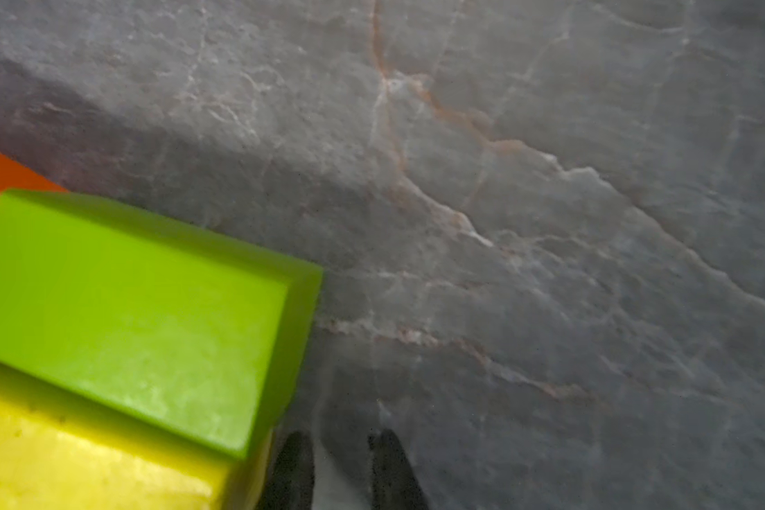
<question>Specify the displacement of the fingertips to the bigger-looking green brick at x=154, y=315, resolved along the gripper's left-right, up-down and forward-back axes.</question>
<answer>left: 3.0 centimeters, up: 3.7 centimeters, back: 0.2 centimeters</answer>
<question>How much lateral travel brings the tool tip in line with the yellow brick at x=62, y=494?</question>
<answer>left: 4.4 centimeters</answer>
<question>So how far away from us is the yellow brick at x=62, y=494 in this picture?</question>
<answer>about 7.5 centimeters</answer>
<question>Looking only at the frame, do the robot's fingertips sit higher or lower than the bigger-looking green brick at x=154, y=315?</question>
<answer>lower</answer>
